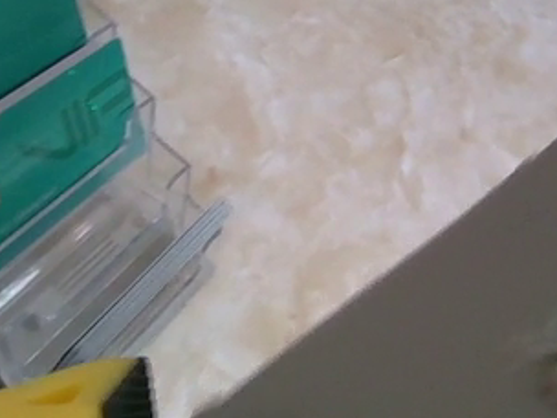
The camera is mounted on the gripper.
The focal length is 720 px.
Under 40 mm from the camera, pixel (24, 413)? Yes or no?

No.

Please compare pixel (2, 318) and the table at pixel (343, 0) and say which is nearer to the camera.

From the camera's viewpoint, the closer of pixel (2, 318) and the table at pixel (343, 0) is pixel (2, 318).

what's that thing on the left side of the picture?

it's a tiered plastic card holder with some cards in it.

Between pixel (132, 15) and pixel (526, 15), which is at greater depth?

Of pixel (132, 15) and pixel (526, 15), the one sitting further away is pixel (526, 15).

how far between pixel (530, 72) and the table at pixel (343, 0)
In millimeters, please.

The distance from pixel (530, 72) to the table at pixel (343, 0) is 143 mm.

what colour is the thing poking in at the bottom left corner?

yellow and black

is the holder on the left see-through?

yes, it's made of clear plastic.

